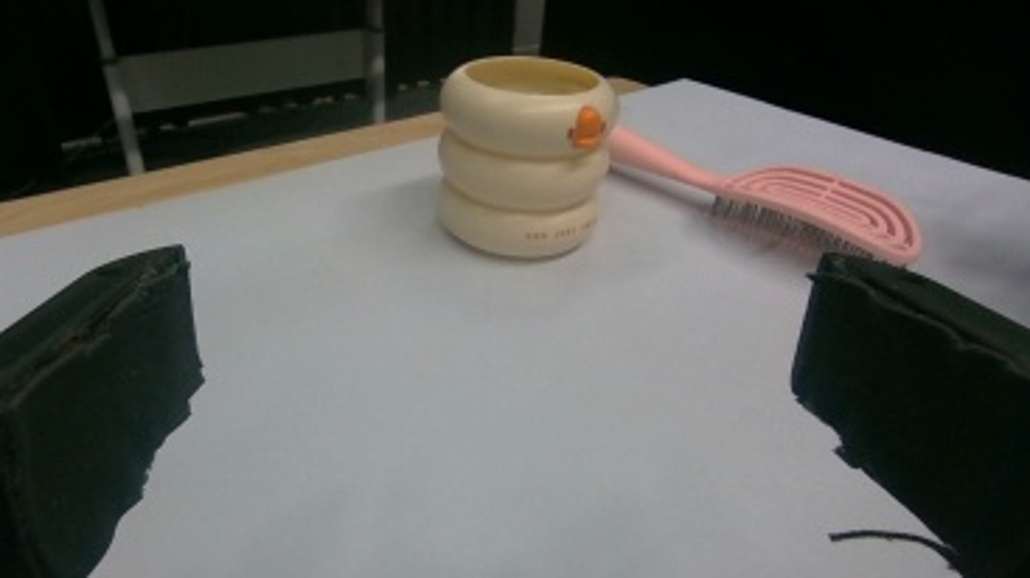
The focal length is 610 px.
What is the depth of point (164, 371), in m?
0.08
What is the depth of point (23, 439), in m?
0.06
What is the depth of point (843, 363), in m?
0.08
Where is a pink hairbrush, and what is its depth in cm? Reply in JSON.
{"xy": [815, 209], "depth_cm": 36.0}
